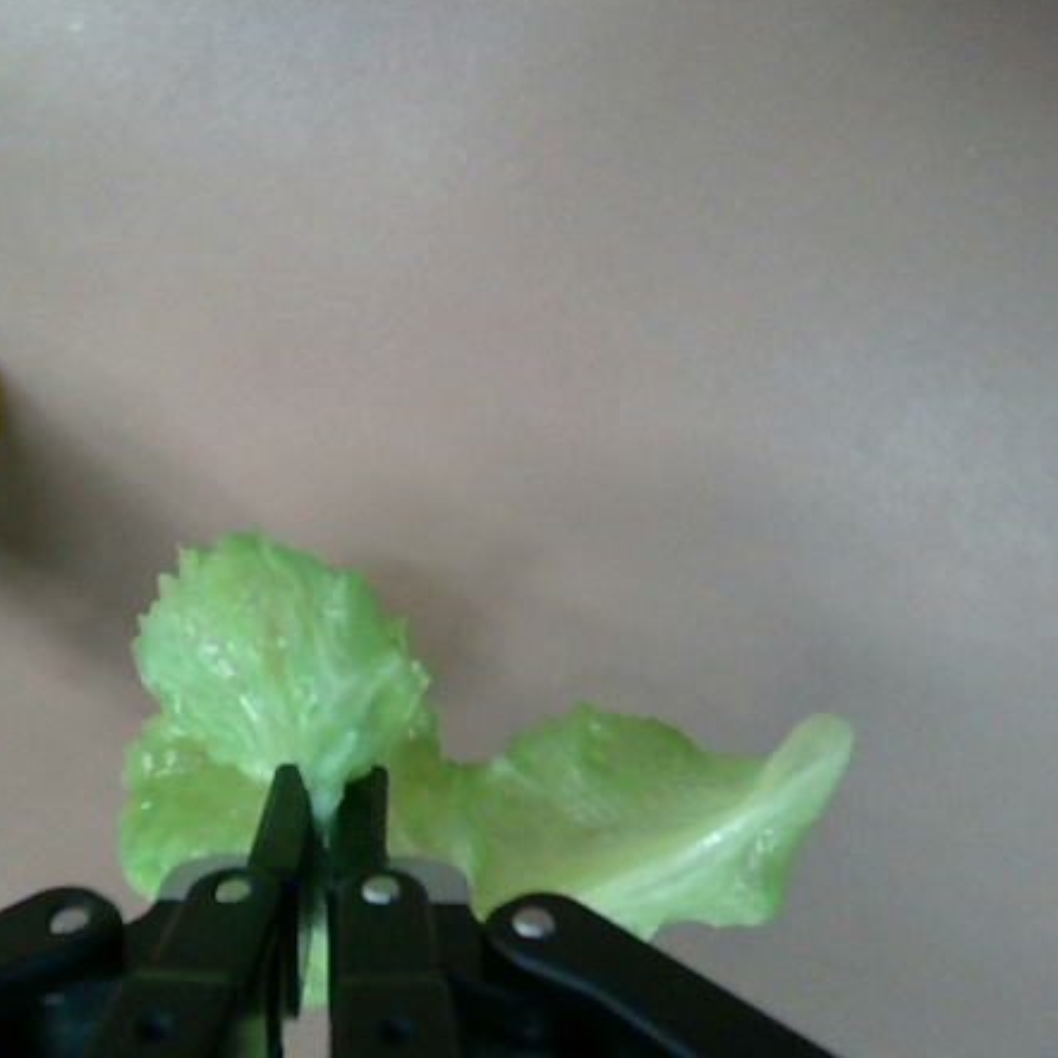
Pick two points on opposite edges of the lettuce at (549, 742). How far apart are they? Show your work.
True span ≈ 12.3 cm
Edges: (161, 711), (843, 767)
Span in the image = sqrt((843 - 161)^2 + (767 - 711)^2) = 684 px
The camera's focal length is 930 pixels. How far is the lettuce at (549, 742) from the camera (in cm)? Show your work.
Distance = focal length * true span / span in the image = 930 * 12.3 / 684 = 16.7 cm
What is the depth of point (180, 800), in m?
0.157
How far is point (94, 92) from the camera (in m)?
0.231
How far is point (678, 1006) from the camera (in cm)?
9.5
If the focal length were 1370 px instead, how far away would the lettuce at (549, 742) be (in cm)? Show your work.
Distance = focal length * true span / span in the image = 1370 * 12.3 / 684 = 24.6 cm
